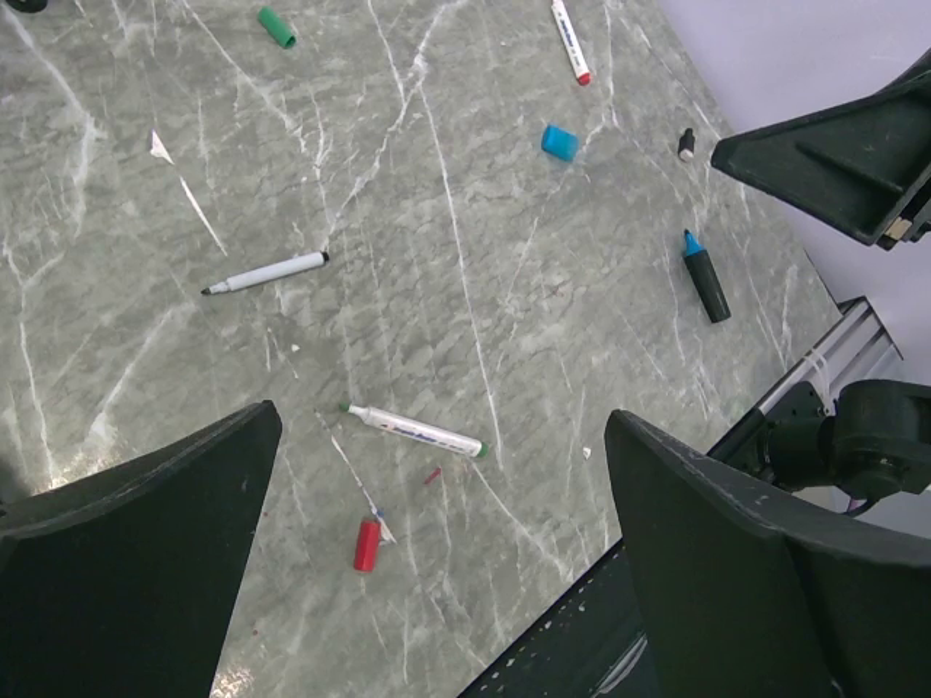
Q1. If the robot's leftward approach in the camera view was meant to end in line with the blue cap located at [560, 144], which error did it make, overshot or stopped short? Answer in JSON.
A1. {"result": "overshot"}

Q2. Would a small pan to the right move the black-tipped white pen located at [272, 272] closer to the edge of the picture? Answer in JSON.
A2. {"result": "yes"}

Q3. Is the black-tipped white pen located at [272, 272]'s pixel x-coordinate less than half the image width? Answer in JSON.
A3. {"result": "yes"}

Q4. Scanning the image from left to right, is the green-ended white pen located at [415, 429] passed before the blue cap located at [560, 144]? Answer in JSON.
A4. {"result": "yes"}

